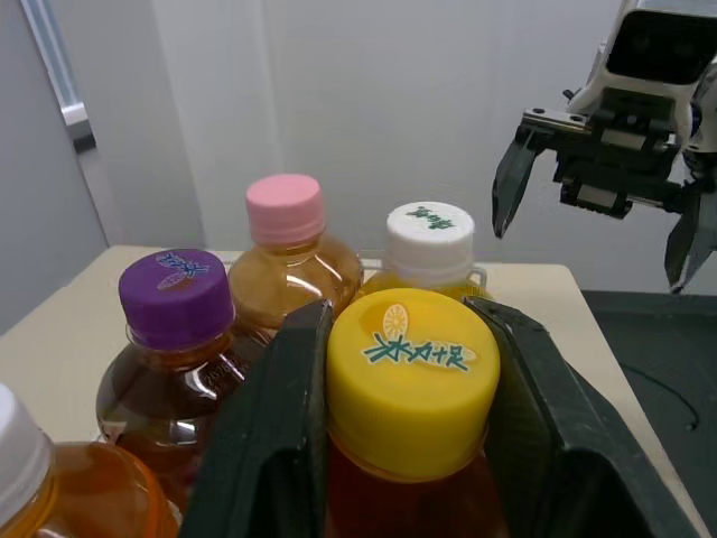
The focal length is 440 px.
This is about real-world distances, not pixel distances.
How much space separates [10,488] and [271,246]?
0.330ft

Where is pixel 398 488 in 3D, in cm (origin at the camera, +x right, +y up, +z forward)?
(0.6, -4.0, 8.1)

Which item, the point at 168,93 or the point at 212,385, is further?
the point at 168,93

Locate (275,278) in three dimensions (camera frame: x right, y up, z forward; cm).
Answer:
(-3.4, -0.3, 17.1)

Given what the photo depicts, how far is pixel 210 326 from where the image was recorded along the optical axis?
133 millimetres

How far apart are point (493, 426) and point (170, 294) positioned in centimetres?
9.3

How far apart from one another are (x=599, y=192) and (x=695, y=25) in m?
0.079

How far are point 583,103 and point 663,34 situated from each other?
43mm

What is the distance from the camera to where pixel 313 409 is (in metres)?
0.064

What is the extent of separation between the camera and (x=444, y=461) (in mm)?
73

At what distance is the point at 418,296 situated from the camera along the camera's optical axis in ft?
0.299

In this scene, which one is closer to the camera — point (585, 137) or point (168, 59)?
point (585, 137)

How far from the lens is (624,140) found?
0.211 metres

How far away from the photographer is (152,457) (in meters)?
0.132

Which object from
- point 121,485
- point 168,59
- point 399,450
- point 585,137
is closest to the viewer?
point 399,450

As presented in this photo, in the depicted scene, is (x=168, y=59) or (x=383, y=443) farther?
(x=168, y=59)

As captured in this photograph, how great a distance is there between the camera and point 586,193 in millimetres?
230

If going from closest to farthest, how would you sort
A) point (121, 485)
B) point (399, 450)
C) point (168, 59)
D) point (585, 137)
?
point (399, 450) → point (121, 485) → point (585, 137) → point (168, 59)

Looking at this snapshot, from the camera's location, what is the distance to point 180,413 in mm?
131

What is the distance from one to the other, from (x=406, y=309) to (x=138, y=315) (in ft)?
0.267

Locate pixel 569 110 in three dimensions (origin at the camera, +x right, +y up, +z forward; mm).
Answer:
(106, 83, 225)

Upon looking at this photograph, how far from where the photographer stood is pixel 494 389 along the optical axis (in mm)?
74
